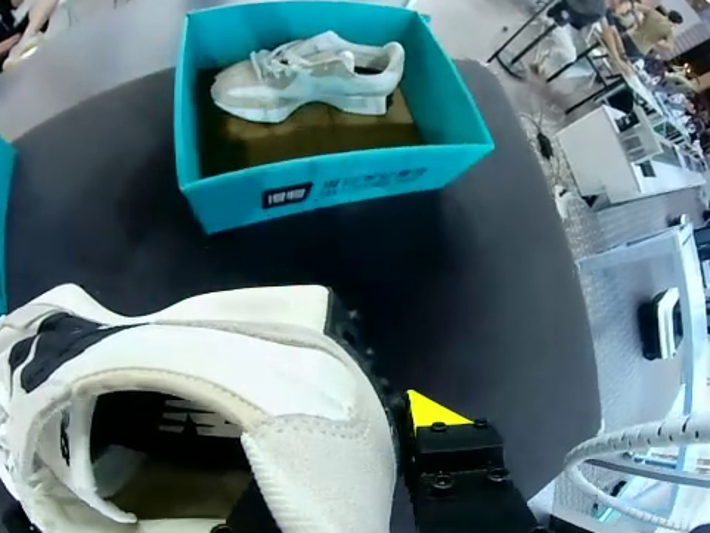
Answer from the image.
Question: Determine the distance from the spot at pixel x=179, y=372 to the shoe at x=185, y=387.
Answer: 0.4 cm

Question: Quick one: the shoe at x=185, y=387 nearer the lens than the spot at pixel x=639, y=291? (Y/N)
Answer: Y

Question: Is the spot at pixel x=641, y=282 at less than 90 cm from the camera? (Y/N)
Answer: N

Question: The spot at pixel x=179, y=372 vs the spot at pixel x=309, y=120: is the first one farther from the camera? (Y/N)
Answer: N

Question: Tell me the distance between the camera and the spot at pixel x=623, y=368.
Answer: 169.4 cm

